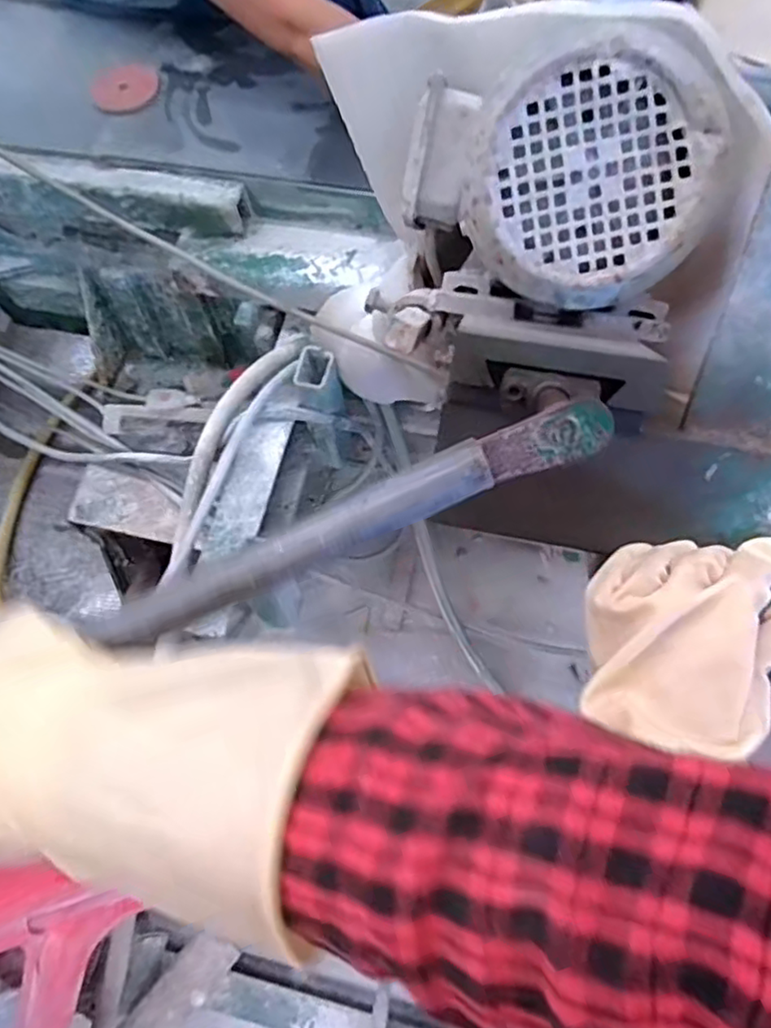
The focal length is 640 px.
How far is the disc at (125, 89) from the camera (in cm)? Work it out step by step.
Endpoints: (90, 88), (160, 88)
Actual size ≈ 9.2 cm
Size in the image = 160 - 90 = 70 px
Depth = focal length · actual size / size in the image = 640 · 9.2 / 70 = 84.1 cm
